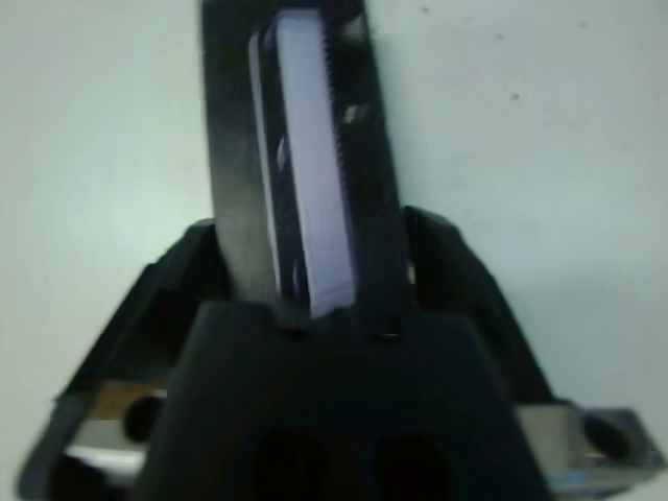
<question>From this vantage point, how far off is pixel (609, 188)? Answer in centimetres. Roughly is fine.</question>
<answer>~11 cm</answer>
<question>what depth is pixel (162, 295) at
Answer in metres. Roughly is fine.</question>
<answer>~0.07 m</answer>
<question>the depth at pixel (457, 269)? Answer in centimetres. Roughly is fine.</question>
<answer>~8 cm</answer>
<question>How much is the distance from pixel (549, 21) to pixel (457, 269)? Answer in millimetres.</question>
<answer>~105 mm</answer>
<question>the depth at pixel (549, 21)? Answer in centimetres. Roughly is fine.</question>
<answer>~11 cm</answer>
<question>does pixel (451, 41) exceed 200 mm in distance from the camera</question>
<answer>no</answer>
